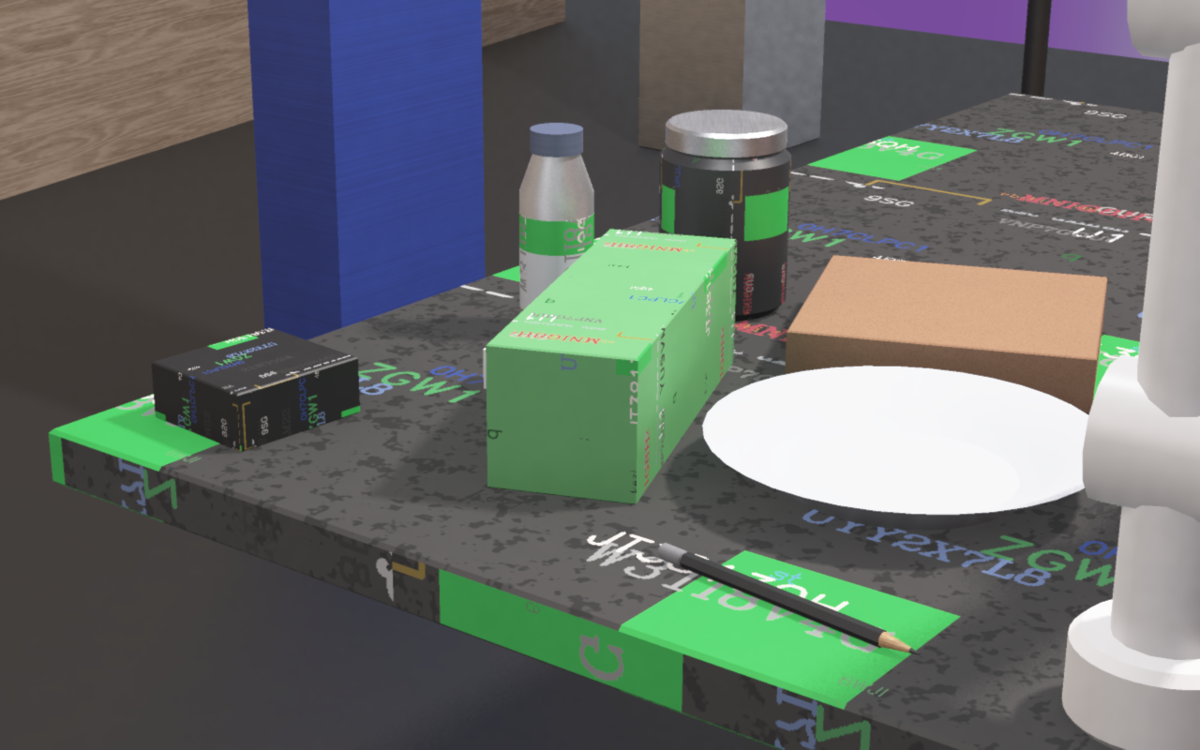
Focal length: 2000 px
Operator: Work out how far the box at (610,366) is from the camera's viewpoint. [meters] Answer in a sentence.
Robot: The box at (610,366) sits 0.902 m from the camera.
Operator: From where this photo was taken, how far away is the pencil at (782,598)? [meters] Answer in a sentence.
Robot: The pencil at (782,598) has a depth from the camera of 0.817 m.
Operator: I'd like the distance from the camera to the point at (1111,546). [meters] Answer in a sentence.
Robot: The point at (1111,546) lies at roughly 0.881 m from the camera.
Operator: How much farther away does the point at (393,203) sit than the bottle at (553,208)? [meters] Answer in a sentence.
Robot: How much farther the point at (393,203) is than the bottle at (553,208) from the camera: 1.375 m.
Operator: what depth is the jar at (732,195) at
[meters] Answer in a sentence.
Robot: The jar at (732,195) is at a depth of 1.148 m.
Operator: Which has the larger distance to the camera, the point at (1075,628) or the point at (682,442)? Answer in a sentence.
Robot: Of the point at (1075,628) and the point at (682,442), the more distant from the viewpoint is the point at (682,442).
